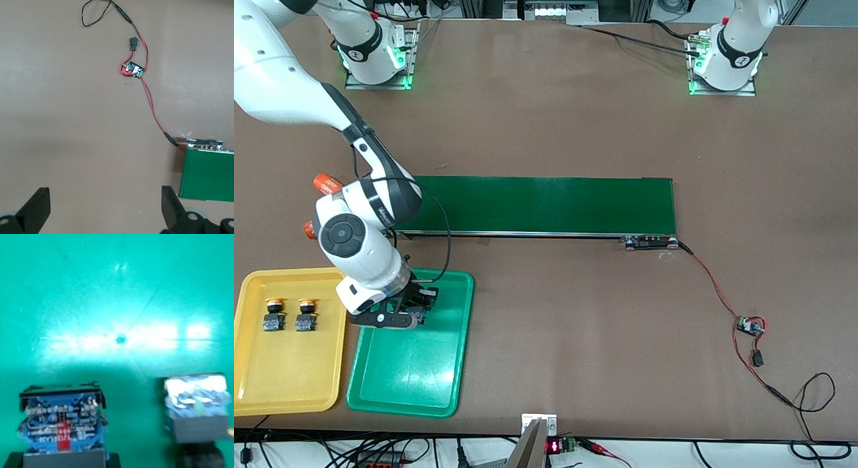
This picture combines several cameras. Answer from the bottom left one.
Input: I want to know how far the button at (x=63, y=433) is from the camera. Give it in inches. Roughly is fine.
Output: 5
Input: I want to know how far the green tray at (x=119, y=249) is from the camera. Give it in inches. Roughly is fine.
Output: 9
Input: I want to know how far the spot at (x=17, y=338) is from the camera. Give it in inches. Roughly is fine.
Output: 9
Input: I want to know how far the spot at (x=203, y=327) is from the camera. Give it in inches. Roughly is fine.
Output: 9
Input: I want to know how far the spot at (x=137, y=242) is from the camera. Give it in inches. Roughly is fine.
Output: 9
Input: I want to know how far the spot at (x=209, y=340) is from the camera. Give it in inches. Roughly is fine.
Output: 9
